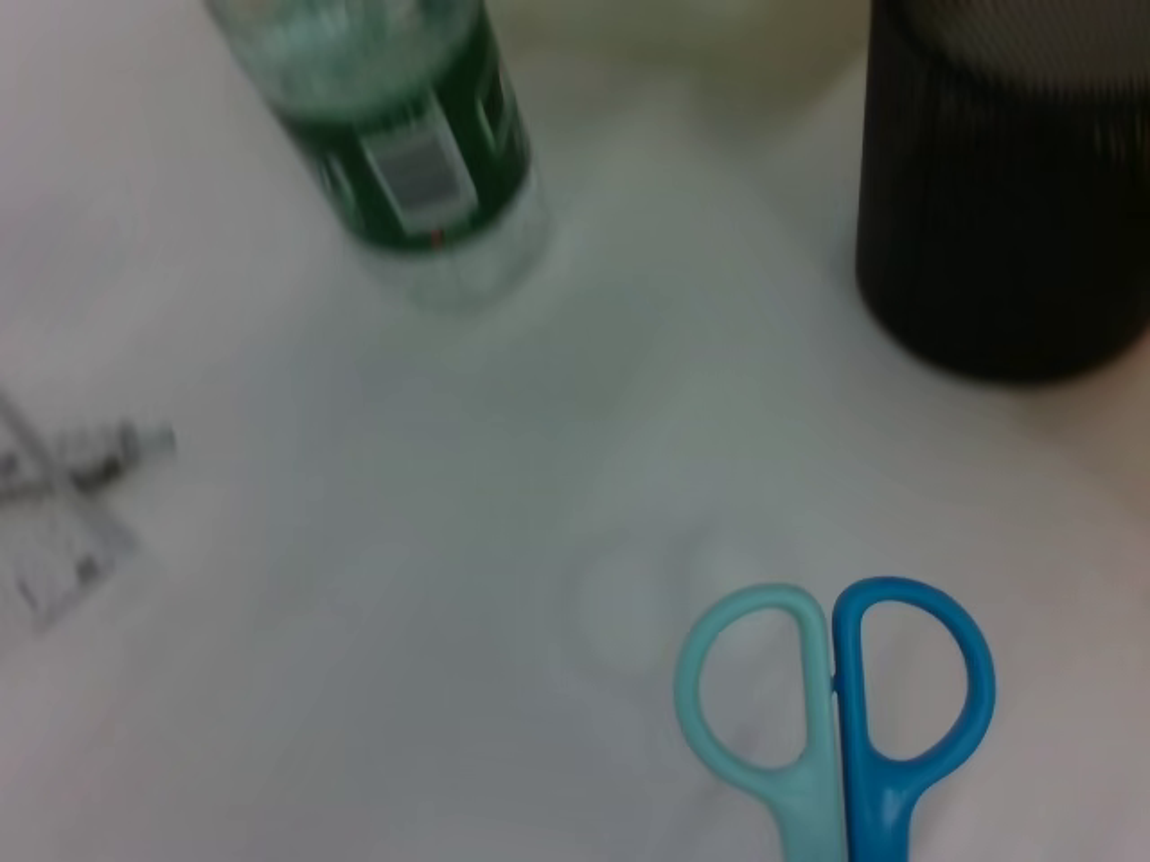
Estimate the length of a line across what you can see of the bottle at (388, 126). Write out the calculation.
Real span ≈ 5.4 cm
Edge pixels: (314, 173), (499, 58)
Span in the image = sqrt((499 - 314)^2 + (173 - 58)^2) = 218 px
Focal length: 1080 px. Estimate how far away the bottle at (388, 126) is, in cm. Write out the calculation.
Distance from the camera = focal length * real span / span in the image = 1080 * 5.4 / 218 = 26.8 cm
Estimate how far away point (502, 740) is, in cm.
26.4
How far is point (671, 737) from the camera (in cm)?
25.7
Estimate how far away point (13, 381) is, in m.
0.34
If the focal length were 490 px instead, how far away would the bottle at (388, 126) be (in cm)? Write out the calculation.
Distance from the camera = focal length * real span / span in the image = 490 * 5.4 / 218 = 12.1 cm
